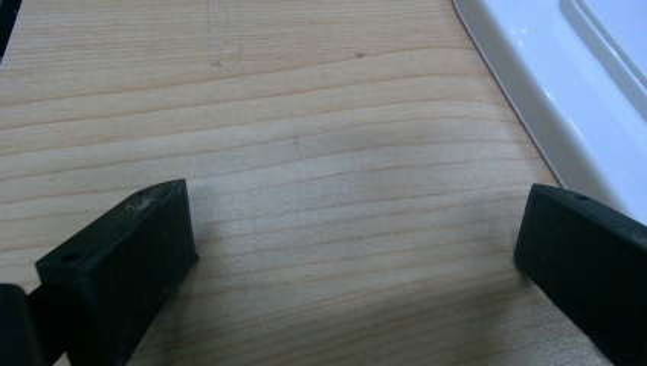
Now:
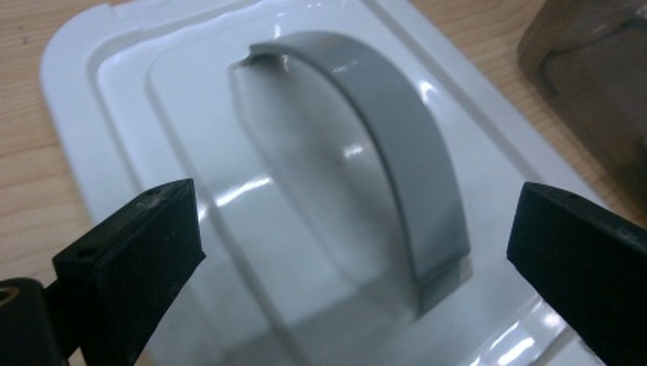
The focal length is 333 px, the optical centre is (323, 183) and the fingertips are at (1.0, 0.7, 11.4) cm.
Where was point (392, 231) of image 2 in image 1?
out of view
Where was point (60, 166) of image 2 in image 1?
[474, 68]
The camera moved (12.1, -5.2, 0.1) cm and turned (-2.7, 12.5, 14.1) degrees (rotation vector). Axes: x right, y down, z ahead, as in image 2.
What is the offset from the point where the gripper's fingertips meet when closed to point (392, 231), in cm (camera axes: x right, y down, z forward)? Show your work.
In image 1: out of view, so can't triangulate
Depth ~ 13.5 cm
Right of the camera = (x - centre x) * depth / focal length = (392 - 323) * 13.5 / 333 = 2.8 cm
Down from the camera = (y - centre y) * depth / focal length = (231 - 183) * 13.5 / 333 = 1.9 cm
Offset = (right, down, depth) - fingertips = (2.8, 1.9, 13.5) - (1.0, 0.7, 11.4) = (1.8, 1.2, 2.1) cm
Between the fingers? no
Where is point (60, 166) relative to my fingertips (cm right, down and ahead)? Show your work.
In image 1: (474, 68)
Lens distortion: small
Without the rotation = (474, 68) rotated by (2.7, -12.5, -14.1) degrees = (364, 34)
Parallax in x = 364 - 60 = 304 px
Pixels from centre = 364 - 323 = 41 px
Depth = (focal length * move right - pixels from centre * move ahead) / parallax = (333 * 12.1 - 41 * 0.1) / 304 = (4029.3 - 4.1) / 304 = 4025.2 / 304 = 13.2 cm
Right of the camera ~ -10.6 cm
Down from the camera ~ -0.7 cm
Offset = (right, down, depth) - fingertips = (-10.6, -0.7, 13.2) - (1.0, 0.7, 11.4) = (-11.6, -1.4, 1.8) cm
Between the fingers? no
